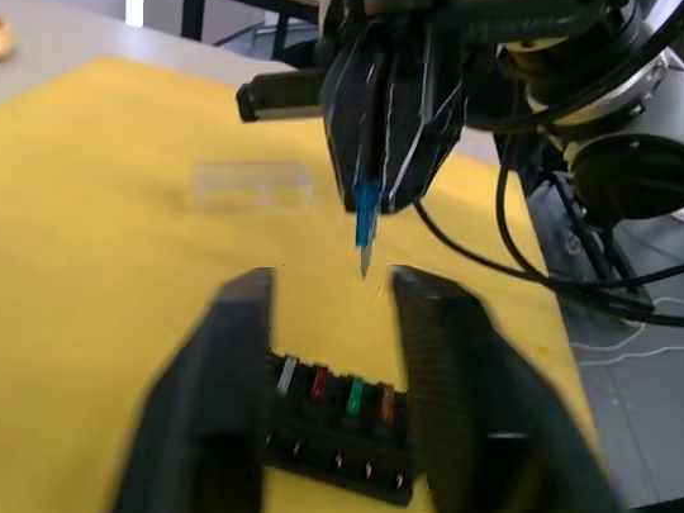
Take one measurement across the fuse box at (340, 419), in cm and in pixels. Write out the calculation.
True size ≈ 4.8 cm
Edges: (323, 479), (354, 376)
Apparent size = √((354 - 323)² + (479 - 376)²) = 108 px
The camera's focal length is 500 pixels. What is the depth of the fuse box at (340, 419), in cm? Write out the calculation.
Distance from the camera = focal length × true size / apparent size = 500 × 4.8 / 108 = 22.2 cm
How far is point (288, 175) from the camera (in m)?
0.407
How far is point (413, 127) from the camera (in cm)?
11.4
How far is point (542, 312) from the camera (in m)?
0.360
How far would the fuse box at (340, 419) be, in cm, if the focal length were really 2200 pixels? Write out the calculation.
Distance from the camera = focal length × true size / apparent size = 2200 × 4.8 / 108 = 97.8 cm
